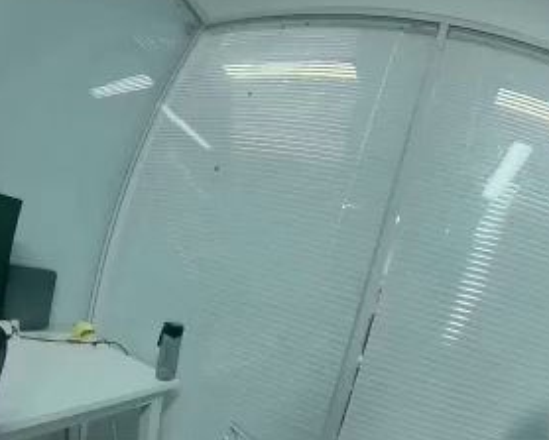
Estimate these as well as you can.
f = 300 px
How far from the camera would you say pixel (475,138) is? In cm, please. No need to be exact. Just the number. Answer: 84
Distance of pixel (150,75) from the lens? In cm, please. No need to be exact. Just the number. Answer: 139
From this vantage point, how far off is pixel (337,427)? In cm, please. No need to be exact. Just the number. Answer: 73
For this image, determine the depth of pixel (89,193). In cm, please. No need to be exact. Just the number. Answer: 125
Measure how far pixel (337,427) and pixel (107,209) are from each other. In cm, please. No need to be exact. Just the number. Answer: 129
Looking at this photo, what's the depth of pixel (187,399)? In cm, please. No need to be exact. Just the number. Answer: 98
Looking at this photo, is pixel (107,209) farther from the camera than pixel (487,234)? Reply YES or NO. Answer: YES
